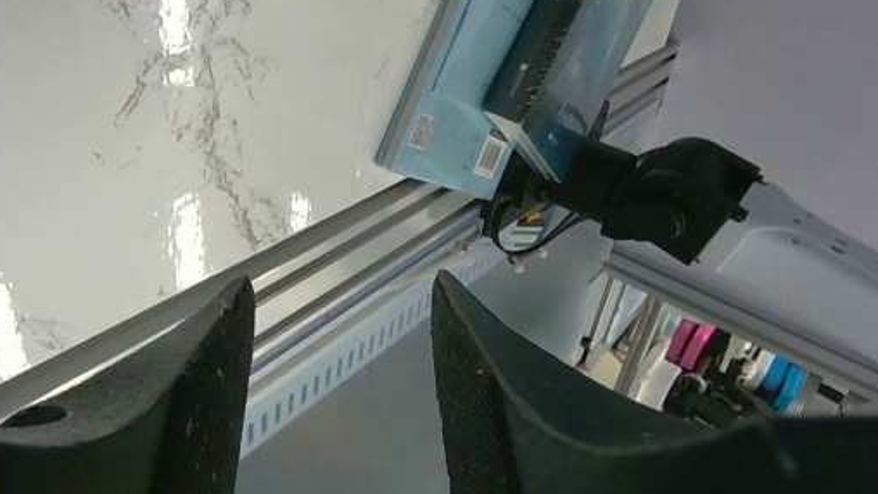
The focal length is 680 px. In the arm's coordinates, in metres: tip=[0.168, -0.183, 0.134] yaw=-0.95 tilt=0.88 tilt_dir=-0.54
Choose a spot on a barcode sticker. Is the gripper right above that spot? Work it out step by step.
Barcode sticker: at (424, 128)
Going straight down, the gripper lands at: (47, 116)
Error right in the image ~ 0.206 m
Error up in the image ~ -0.077 m
Image right, in the arm's axes = (cos(yaw), sin(yaw)) = (cos(-0.95), sin(-0.95)) = (0.582, -0.813)
Image up, in the arm's axes = (-sin(yaw), cos(yaw)) = (0.813, 0.582)
Move = error right * image right + error up * image up = 0.206 * (0.582, -0.813) + (-0.077) * (0.813, 0.582) = (0.057, -0.212) m
Target = tip + move = (0.168, -0.183) + (0.057, -0.212) = (0.225, -0.395) m
Length of the move = sqrt(0.057**2 + (-0.212)**2) = 0.220 m
Lined up (within 0.02 m)? 0.220 >= 0.02, so no
